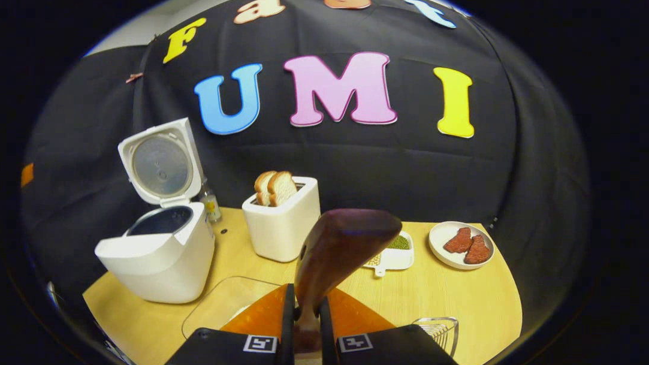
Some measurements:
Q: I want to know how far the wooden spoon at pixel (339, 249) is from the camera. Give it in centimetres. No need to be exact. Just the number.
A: 7
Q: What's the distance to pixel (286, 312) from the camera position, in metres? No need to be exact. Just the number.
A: 0.09
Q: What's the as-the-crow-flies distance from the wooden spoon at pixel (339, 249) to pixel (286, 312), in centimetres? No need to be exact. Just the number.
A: 6
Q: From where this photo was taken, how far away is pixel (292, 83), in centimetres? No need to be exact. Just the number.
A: 58
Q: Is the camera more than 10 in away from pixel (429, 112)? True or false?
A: True
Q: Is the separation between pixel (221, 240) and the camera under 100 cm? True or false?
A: True
